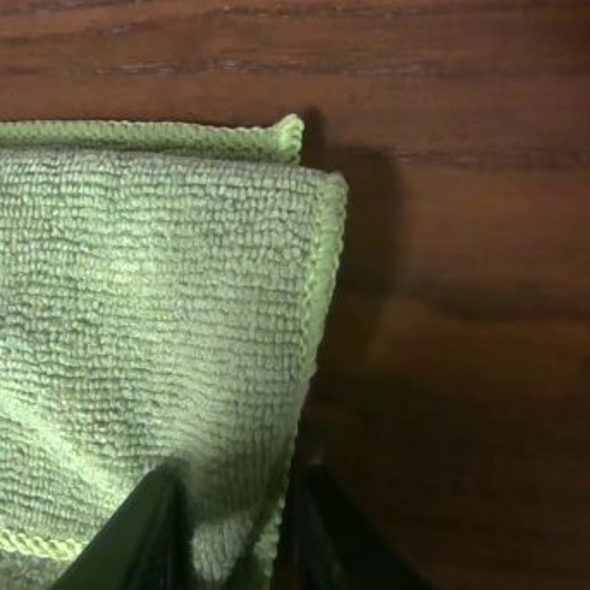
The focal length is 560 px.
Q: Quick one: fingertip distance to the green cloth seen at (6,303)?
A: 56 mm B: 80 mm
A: A
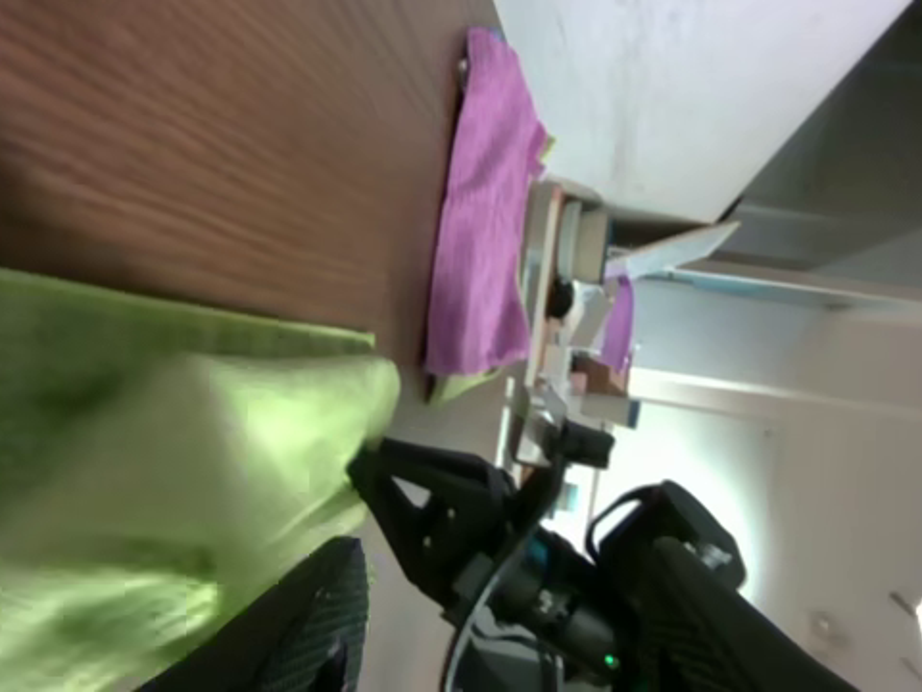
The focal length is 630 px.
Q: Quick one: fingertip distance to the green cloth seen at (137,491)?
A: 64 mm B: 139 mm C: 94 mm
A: B
